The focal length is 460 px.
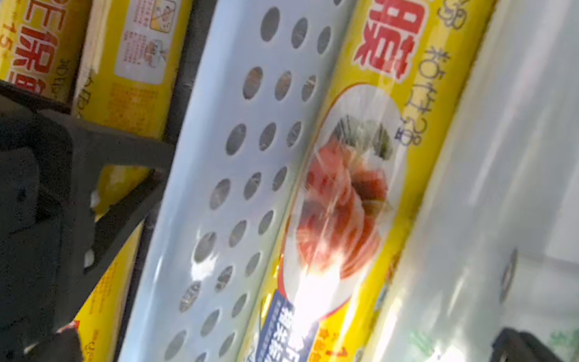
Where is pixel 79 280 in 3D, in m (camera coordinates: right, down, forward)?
(-0.068, 0.029, 0.154)

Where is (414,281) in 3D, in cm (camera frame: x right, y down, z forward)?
(3.4, 2.5, 13.1)

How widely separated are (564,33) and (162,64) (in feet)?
0.474

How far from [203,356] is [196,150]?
0.078 metres

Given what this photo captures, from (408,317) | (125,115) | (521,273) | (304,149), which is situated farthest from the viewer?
(125,115)

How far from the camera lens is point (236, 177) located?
12.6 centimetres

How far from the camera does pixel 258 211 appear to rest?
147 millimetres

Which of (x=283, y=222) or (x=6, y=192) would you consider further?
(x=283, y=222)

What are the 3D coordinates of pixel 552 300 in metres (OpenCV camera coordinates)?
(0.060, 0.024, 0.111)

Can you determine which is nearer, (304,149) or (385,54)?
(385,54)

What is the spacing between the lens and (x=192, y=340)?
0.474ft

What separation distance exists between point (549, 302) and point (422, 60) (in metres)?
0.061

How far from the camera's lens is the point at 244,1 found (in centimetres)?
9.8

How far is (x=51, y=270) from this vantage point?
13.8 centimetres

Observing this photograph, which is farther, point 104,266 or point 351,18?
point 104,266

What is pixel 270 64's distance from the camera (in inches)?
4.63

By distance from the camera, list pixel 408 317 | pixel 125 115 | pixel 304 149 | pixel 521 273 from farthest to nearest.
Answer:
1. pixel 125 115
2. pixel 304 149
3. pixel 408 317
4. pixel 521 273

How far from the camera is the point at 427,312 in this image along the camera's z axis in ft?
0.417

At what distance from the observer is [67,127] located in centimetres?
13.5

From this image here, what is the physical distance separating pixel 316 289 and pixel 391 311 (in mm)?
22

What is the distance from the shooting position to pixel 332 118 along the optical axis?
0.138m

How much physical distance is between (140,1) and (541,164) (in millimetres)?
147

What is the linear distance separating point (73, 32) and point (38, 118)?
88 millimetres
